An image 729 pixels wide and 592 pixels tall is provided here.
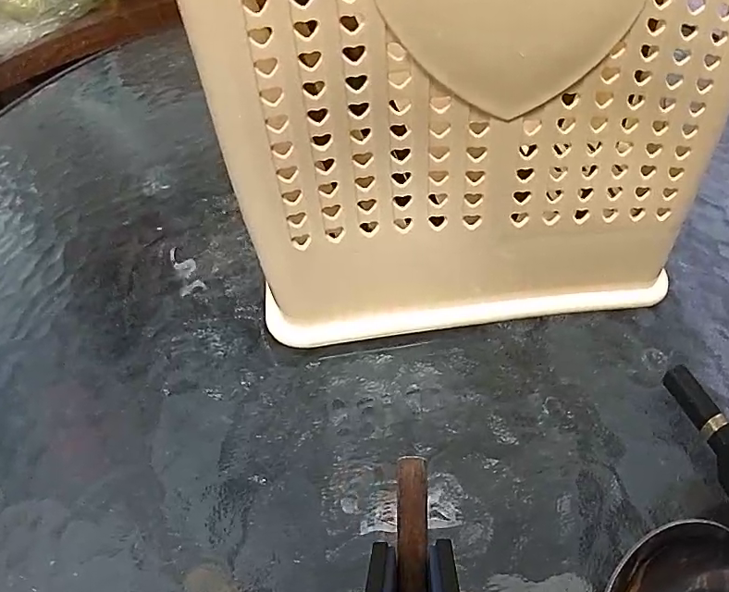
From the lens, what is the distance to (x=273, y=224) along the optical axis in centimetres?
14.2

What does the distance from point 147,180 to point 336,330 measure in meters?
0.152

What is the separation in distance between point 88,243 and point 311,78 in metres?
0.164

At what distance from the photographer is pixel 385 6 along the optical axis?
10.2 cm

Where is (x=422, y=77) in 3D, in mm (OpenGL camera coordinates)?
(11, 47, -115)

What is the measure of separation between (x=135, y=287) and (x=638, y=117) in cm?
17.8

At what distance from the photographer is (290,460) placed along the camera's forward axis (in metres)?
0.147

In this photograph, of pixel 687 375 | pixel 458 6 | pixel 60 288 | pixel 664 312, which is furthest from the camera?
pixel 60 288

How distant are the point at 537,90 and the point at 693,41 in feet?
0.134

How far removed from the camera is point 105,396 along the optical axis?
170mm

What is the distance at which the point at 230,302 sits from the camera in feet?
0.633

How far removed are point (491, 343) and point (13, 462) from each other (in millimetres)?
159

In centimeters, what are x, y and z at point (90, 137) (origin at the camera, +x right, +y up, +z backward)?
(-17.0, 10.6, -31.8)

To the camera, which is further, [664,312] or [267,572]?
[664,312]

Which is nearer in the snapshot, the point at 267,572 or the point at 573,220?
the point at 267,572

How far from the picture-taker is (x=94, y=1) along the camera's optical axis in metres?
0.627

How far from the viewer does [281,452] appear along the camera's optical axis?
0.488ft

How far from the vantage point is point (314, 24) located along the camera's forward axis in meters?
0.105

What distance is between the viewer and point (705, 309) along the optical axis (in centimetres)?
17.4

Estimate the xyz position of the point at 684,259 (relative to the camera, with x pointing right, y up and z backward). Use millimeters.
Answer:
(120, 19, -192)

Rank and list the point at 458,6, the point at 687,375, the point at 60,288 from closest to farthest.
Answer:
the point at 458,6 < the point at 687,375 < the point at 60,288

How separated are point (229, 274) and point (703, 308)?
16.9cm

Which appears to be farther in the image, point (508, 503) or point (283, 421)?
point (283, 421)
